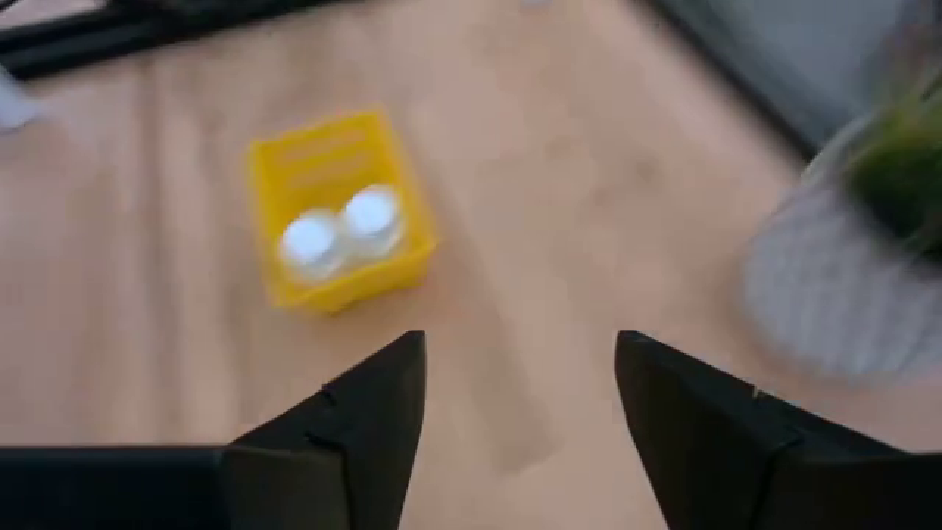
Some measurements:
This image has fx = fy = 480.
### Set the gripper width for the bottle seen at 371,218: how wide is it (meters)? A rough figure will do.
approximately 0.04 meters

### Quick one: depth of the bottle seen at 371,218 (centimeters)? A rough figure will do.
approximately 32 centimeters

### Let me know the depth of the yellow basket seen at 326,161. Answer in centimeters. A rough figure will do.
approximately 41 centimeters

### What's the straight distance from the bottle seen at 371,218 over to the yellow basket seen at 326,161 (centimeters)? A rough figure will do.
approximately 13 centimeters

